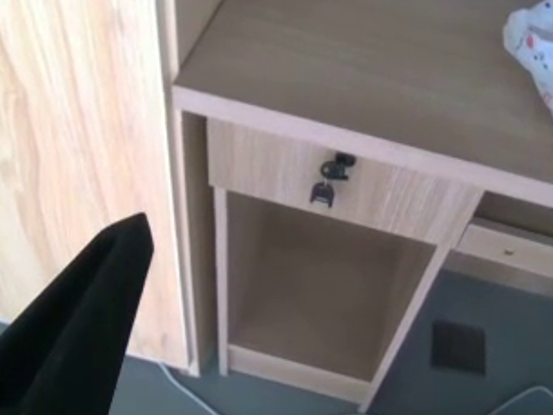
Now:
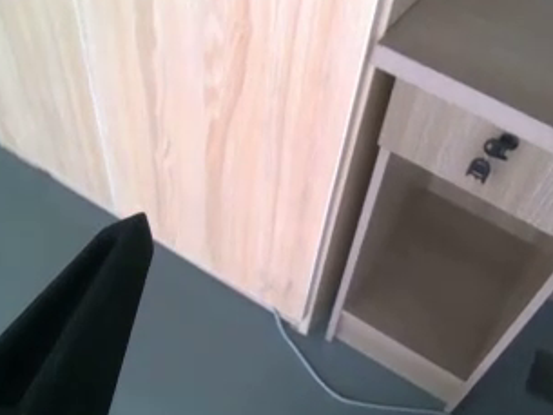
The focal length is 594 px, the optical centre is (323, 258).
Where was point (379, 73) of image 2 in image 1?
[187, 115]
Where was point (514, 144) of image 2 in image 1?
[350, 161]
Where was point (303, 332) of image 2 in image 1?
[195, 374]
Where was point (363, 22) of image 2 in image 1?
[150, 65]
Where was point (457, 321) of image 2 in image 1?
[348, 321]
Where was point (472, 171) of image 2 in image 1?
[316, 196]
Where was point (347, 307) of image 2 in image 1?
[232, 341]
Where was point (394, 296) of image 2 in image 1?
[278, 313]
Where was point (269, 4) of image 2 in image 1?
[35, 62]
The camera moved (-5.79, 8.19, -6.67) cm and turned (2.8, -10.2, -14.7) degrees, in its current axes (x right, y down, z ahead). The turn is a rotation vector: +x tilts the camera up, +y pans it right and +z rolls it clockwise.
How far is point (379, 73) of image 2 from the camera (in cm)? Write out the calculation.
Match in image 1: (187, 115)
Lens distortion: small
Without the rotation = (187, 115) rotated by (-2.8, 10.2, 14.7) degrees = (330, 132)
Disparity in y = 132 − 73 = 59 px
Pixels from centre = 132 − 258 = -126 px
Depth = (focal length × move down − pixels from centre × move ahead) ÷ disparity = (594 × 8.19 − (-126) × (-6.67)) ÷ 59 = (4864.86 − 840.42) ÷ 59 = 4024.44 ÷ 59 = 68.2 cm
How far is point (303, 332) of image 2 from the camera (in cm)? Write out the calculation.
Match in image 1: (195, 374)
Lens distortion: small
Without the rotation = (195, 374) rotated by (-2.8, 10.2, 14.7) degrees = (273, 378)
Disparity in y = 378 − 332 = 46 px
Pixels from centre = 378 − 258 = 120 px
Depth = (focal length × move down − pixels from centre × move ahead) ÷ disparity = (594 × 8.19 − 120 × (-6.67)) ÷ 46 = (4864.86 − (-800.4)) ÷ 46 = 5665.26 ÷ 46 = 123.2 cm
